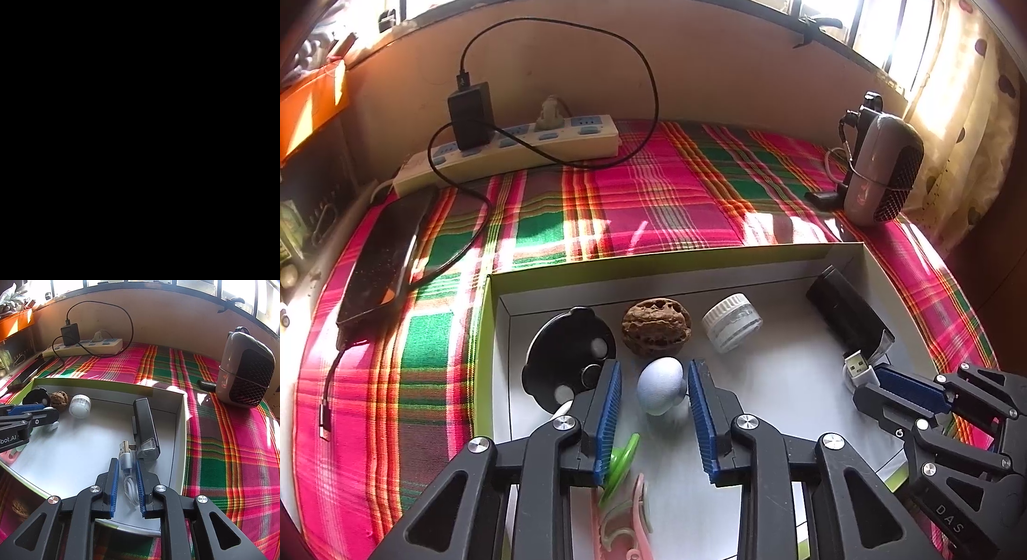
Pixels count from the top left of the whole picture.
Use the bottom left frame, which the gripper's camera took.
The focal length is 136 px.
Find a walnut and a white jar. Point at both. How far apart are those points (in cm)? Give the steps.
Walnut: at (60, 398), depth ≈ 16.4 cm
White jar: at (80, 406), depth ≈ 15.6 cm
Gap across the image ≈ 3.6 cm
Depth gap = 16.4 - 15.6 = 0.8 cm
Distance = √(gap across the image² + depth gap²) = √(3.6² + 0.8²) = 3.7 cm
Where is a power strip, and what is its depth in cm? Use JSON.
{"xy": [87, 346], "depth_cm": 30.5}
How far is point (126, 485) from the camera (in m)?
0.117
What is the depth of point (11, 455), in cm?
13.0
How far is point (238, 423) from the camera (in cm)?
16.7
